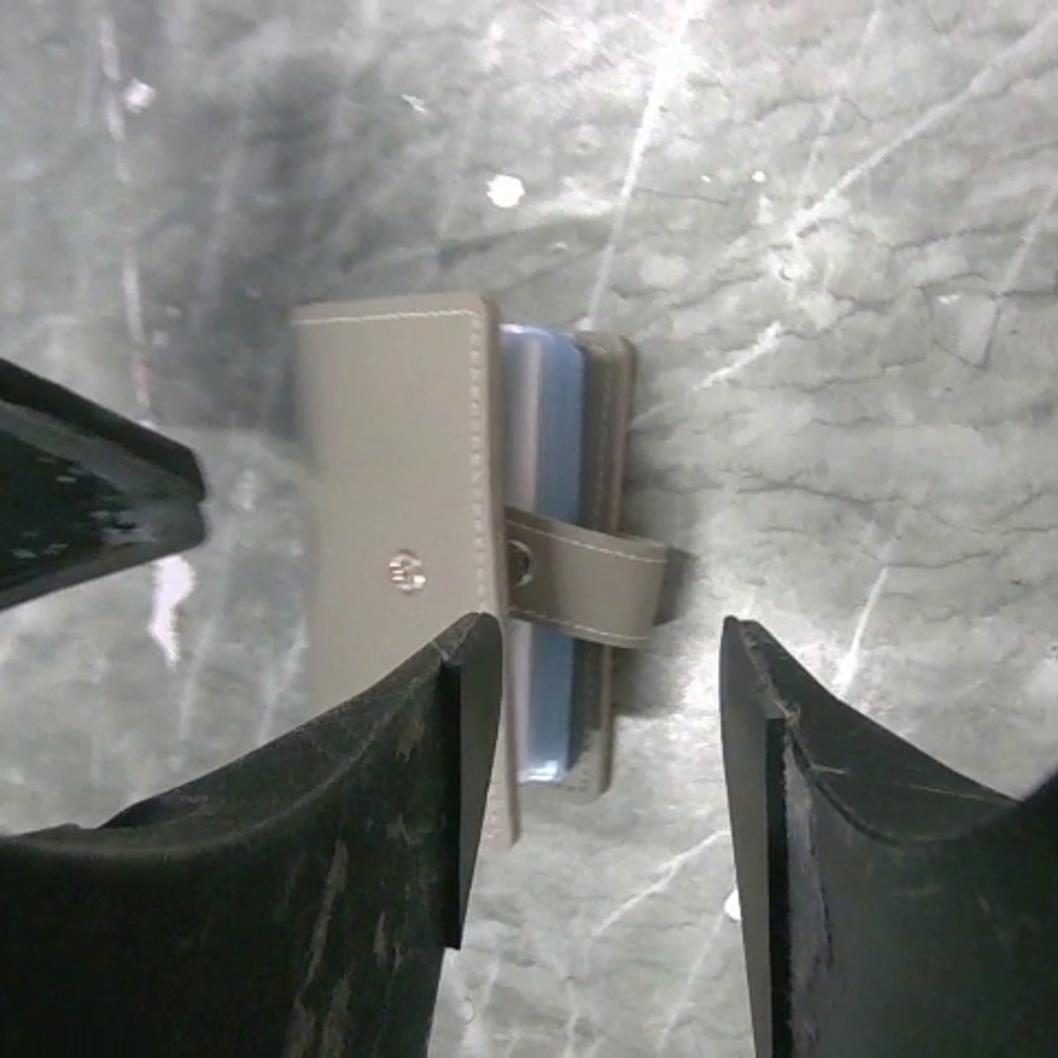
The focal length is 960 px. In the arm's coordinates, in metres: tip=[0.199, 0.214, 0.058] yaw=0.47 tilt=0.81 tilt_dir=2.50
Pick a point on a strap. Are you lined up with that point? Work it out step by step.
Strap: at (585, 574)
Spot straight below the gripper: (726, 579)
Gap right in the image: about -0.018 m
Gap up in the image: about 0.005 m
Image right, in the arm's axes = (cos(yaw), sin(yaw)) = (cos(0.47), sin(0.47)) = (0.892, 0.453)
Image up, in the arm's axes = (-sin(yaw), cos(yaw)) = (-0.453, 0.892)
Move = gap right * image right + gap up * image up = -0.018 * (0.892, 0.453) + 0.005 * (-0.453, 0.892) = (-0.018, -0.004) m
Target = tip + move = (0.199, 0.214) + (-0.018, -0.004) = (0.181, 0.210) m
Length of the move = sqrt((-0.018)^2 + (-0.004)^2) = 0.018 m
Lined up (within 0.02 m)? 0.018 < 0.02, so yes
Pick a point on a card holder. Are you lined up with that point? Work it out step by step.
Card holder: at (424, 556)
Spot straight below the gripper: (726, 579)
Gap right in the image: about -0.047 m
Gap up in the image: about 0.007 m
Image right, in the arm's axes = (cos(yaw), sin(yaw)) = (cos(0.47), sin(0.47)) = (0.892, 0.453)
Image up, in the arm's axes = (-sin(yaw), cos(yaw)) = (-0.453, 0.892)
Move = gap right * image right + gap up * image up = -0.047 * (0.892, 0.453) + 0.007 * (-0.453, 0.892) = (-0.045, -0.015) m
Target = tip + move = (0.199, 0.214) + (-0.045, -0.015) = (0.154, 0.199) m
Length of the move = sqrt((-0.045)^2 + (-0.015)^2) = 0.047 m
Lined up (within 0.02 m)? 0.047 >= 0.02, so no
